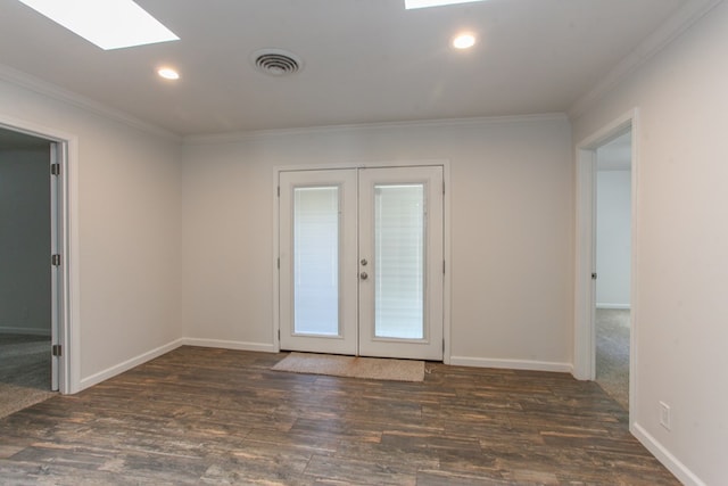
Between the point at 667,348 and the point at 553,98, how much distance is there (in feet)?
6.73

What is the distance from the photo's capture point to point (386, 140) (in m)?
3.58

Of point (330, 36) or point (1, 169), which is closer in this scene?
point (330, 36)

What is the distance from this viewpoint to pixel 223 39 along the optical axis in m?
2.01

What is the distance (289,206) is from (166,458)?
245cm

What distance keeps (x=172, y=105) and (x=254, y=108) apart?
0.70 meters

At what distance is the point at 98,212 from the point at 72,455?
1.96m

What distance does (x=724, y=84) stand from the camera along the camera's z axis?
1.61 metres

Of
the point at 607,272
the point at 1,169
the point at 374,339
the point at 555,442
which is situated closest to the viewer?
the point at 555,442

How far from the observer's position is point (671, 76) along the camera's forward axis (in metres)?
1.93

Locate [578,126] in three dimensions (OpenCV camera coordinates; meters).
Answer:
(1.93, -1.05, 3.10)

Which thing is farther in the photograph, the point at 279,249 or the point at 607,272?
the point at 607,272

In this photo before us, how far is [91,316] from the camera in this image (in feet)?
9.86

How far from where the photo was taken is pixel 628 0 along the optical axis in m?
1.70

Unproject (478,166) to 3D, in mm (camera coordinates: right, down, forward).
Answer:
(1141, -761, 3434)

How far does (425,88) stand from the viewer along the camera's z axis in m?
2.69

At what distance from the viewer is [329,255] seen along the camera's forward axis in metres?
3.75

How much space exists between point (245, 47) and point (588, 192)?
2995 millimetres

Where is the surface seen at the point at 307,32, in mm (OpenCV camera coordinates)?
(-320, -1194, 1952)

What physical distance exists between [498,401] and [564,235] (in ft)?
5.53

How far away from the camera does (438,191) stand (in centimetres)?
349

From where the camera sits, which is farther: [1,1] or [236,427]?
[236,427]

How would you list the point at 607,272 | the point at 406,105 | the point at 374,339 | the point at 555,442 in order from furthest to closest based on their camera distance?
the point at 607,272 > the point at 374,339 > the point at 406,105 > the point at 555,442
